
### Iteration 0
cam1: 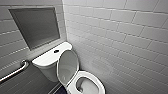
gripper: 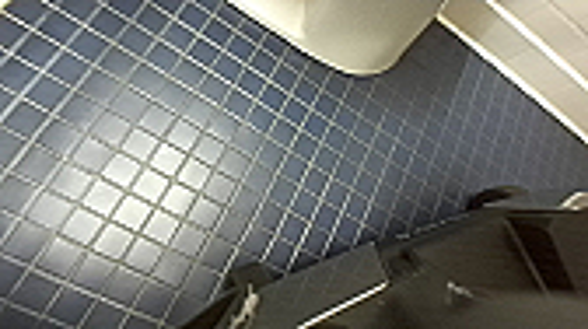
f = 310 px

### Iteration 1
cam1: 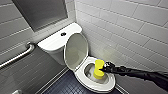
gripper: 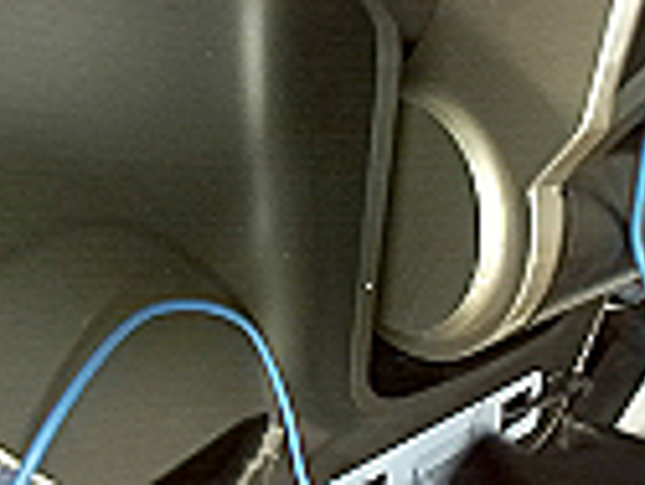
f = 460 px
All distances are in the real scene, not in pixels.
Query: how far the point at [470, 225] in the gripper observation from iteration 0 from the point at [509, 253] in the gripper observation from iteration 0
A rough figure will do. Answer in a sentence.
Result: The distance of the point at [470, 225] in the gripper observation from iteration 0 from the point at [509, 253] in the gripper observation from iteration 0 is about 3 in.
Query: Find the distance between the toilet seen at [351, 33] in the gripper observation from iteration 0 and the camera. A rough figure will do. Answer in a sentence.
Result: Seen from the camera, the toilet seen at [351, 33] in the gripper observation from iteration 0 lies at a depth of 22 in.
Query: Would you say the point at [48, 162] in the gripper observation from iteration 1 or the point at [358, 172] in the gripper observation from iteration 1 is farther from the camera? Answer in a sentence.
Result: Seen from the camera, of the point at [48, 162] in the gripper observation from iteration 1 and the point at [358, 172] in the gripper observation from iteration 1 the further one is the point at [358, 172] in the gripper observation from iteration 1.
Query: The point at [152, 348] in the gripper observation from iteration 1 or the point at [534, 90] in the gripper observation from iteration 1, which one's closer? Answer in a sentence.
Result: The nearer to the camera, of the point at [534, 90] in the gripper observation from iteration 1 and the point at [152, 348] in the gripper observation from iteration 1, is the point at [534, 90] in the gripper observation from iteration 1.
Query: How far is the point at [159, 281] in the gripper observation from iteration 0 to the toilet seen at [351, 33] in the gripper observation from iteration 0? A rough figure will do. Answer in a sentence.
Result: The estimated distance from the toilet seen at [351, 33] in the gripper observation from iteration 0 to the point at [159, 281] in the gripper observation from iteration 0 is 21 in.
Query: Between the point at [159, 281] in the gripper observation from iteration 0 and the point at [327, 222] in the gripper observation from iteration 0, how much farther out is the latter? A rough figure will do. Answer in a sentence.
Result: The additional distance from the camera to the point at [327, 222] in the gripper observation from iteration 0, beyond the point at [159, 281] in the gripper observation from iteration 0, is 4 in.
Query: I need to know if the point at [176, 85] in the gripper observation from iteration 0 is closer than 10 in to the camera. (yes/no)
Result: no
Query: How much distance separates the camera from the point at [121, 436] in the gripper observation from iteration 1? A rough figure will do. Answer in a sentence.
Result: The picture puts the point at [121, 436] in the gripper observation from iteration 1 at a depth of 7 in.
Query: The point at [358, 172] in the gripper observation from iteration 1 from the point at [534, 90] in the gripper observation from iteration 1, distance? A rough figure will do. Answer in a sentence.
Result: The distance of the point at [358, 172] in the gripper observation from iteration 1 from the point at [534, 90] in the gripper observation from iteration 1 is about 3 in.
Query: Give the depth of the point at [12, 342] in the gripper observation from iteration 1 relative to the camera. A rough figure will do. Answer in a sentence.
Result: The distance from the camera to the point at [12, 342] in the gripper observation from iteration 1 is 6 in.
